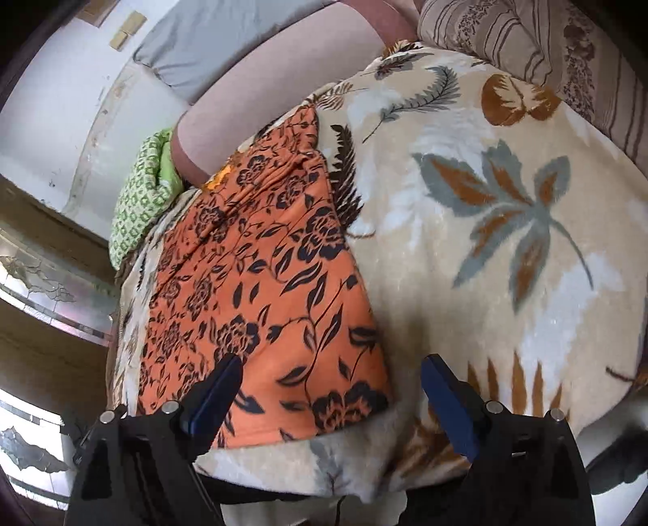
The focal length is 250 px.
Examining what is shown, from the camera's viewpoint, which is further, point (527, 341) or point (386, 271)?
point (386, 271)

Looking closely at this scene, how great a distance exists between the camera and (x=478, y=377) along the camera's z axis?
12.5 centimetres

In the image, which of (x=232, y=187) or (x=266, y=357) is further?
(x=232, y=187)

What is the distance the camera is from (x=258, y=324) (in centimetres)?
23.8

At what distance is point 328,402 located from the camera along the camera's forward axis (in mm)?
171

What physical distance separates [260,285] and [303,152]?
21.5 centimetres

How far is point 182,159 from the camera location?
1.961 feet

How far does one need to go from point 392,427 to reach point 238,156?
58.4 centimetres

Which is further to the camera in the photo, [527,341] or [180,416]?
[527,341]

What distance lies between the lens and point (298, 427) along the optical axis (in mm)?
175

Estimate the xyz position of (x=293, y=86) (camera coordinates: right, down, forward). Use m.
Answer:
(-0.083, -0.477, 0.458)

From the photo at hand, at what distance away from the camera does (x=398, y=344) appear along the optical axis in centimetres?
16.3

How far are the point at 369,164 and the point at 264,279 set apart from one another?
169mm

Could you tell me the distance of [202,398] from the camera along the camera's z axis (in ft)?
0.234

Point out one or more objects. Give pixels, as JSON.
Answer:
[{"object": "striped brown pillow", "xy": [538, 44]}]

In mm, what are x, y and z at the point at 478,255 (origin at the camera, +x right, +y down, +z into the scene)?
(104, -19, 149)

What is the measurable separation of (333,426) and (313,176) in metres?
0.274

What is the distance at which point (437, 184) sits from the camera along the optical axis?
0.186 metres
